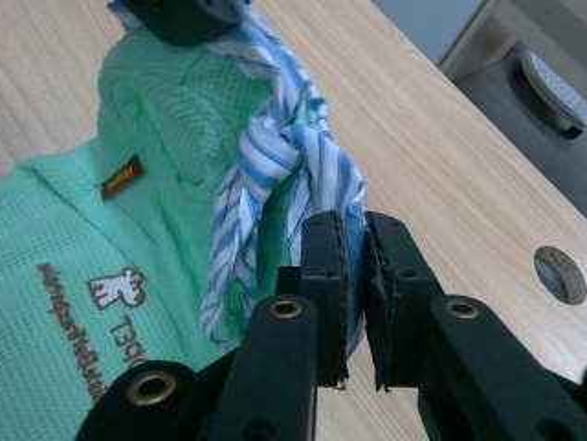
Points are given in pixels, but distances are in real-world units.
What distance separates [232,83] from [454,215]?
8.50 inches

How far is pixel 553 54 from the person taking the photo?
105.0cm

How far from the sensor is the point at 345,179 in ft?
0.294

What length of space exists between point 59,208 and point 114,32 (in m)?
0.149

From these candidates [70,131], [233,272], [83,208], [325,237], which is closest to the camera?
[325,237]

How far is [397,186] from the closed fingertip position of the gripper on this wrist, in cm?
18.8

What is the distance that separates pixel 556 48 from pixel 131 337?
1.274 metres

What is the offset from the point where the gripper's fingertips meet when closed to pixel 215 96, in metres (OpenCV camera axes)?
(-0.041, -0.047, 0.020)

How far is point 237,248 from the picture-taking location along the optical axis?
0.332 ft

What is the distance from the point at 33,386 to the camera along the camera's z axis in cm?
16.4

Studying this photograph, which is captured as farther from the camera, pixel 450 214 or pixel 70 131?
pixel 450 214

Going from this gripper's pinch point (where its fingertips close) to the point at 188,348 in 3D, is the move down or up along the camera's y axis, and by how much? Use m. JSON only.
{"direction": "down", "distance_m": 0.052}

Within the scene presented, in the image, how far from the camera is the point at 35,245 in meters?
0.192

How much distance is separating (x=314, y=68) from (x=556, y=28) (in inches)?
41.13

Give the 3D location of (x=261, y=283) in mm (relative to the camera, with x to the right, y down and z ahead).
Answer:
(-9, 18, 113)

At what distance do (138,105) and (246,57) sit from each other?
0.179ft

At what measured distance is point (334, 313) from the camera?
6.9 cm

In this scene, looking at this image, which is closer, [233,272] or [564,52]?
[233,272]

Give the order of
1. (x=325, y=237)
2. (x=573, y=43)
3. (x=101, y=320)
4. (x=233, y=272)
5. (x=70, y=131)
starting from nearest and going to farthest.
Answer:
(x=325, y=237) < (x=233, y=272) < (x=101, y=320) < (x=70, y=131) < (x=573, y=43)

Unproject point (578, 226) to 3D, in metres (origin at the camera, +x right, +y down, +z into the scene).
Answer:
(0.246, 0.006, 0.327)

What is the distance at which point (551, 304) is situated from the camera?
274 mm

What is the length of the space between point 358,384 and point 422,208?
136mm

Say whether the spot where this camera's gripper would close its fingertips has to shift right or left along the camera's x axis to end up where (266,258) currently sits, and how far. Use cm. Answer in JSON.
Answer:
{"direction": "left", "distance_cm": 2.3}

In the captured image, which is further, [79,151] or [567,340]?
[567,340]

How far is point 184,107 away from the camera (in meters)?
0.134

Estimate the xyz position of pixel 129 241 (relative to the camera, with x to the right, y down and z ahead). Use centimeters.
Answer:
(-8.0, 1.0, 19.9)

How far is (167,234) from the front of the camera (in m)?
0.187
